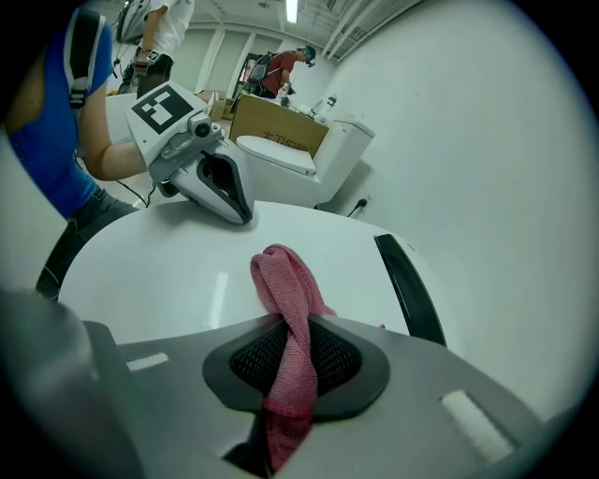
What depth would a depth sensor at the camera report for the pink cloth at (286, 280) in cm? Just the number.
10.6
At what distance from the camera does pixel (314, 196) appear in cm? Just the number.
75.2
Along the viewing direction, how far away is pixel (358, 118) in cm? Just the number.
86.9
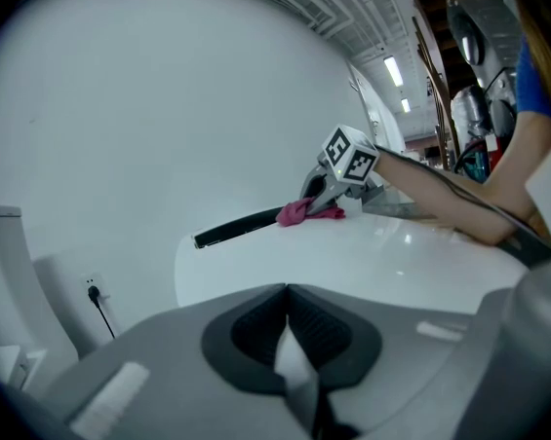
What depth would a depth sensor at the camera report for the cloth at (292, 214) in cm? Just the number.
30.2
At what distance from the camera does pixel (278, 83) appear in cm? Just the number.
67.3
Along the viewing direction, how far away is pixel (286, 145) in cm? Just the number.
70.6
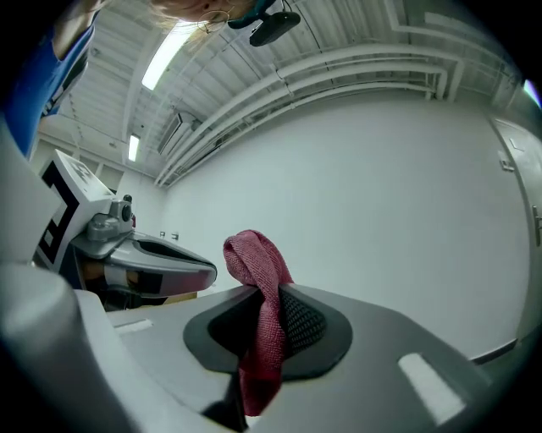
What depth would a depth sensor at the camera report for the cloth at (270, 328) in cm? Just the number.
8.6
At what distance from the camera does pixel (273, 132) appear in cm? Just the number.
133.2
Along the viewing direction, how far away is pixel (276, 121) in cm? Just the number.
135.5
